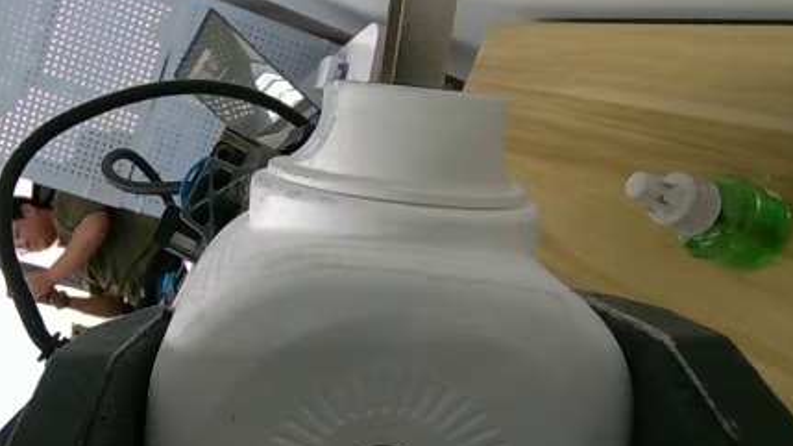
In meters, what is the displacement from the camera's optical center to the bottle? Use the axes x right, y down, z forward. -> [0.206, -0.018, 0.351]
